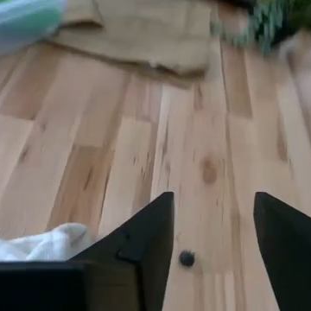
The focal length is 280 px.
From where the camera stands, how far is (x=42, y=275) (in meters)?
0.04

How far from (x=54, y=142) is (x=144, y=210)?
242 mm

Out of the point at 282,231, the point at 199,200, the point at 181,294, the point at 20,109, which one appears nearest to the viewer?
the point at 282,231

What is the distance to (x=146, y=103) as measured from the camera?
0.36 metres

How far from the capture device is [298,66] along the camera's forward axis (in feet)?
1.57

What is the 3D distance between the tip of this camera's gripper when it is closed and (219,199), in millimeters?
203

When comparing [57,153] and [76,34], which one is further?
[76,34]

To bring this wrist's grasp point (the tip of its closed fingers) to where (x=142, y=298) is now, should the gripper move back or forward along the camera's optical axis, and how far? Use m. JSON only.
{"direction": "back", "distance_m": 0.045}

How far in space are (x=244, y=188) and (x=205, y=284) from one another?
118 mm

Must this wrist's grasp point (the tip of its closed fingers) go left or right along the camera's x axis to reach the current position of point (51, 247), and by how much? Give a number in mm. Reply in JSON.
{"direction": "left", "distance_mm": 96}

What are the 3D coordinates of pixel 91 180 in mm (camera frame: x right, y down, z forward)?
(-62, 25, 289)

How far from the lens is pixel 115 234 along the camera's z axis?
7.2 centimetres

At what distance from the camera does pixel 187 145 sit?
0.34m

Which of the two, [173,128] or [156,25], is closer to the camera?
[173,128]

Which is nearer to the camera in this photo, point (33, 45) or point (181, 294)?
point (181, 294)

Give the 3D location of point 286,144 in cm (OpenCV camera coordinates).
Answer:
(18.1, -1.5, 36.7)

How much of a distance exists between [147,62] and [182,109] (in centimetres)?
8.5

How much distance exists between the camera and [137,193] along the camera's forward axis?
290 mm

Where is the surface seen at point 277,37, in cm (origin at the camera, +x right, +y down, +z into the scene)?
(20.8, -20.1, 45.3)

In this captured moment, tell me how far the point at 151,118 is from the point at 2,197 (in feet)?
0.57

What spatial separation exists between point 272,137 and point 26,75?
1.045 ft

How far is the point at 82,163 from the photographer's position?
29.8cm

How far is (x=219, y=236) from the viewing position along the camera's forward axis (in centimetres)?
27.9

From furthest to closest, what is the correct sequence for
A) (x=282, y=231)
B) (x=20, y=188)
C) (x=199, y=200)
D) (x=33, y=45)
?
(x=33, y=45) → (x=199, y=200) → (x=20, y=188) → (x=282, y=231)

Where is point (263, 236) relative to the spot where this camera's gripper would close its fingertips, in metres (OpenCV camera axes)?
(0.011, 0.007, -0.017)

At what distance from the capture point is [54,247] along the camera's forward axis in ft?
0.67

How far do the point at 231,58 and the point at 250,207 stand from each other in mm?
264
